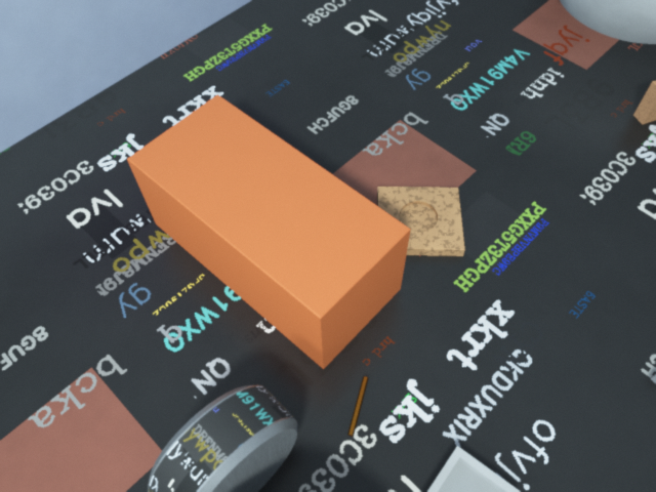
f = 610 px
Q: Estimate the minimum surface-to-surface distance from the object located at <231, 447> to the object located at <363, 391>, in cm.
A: 4.0
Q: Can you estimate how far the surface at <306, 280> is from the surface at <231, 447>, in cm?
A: 10.5
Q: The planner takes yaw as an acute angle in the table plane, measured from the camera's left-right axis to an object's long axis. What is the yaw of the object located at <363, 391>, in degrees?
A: 74
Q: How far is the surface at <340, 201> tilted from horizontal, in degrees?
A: 0
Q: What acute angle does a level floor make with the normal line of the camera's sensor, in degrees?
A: 57
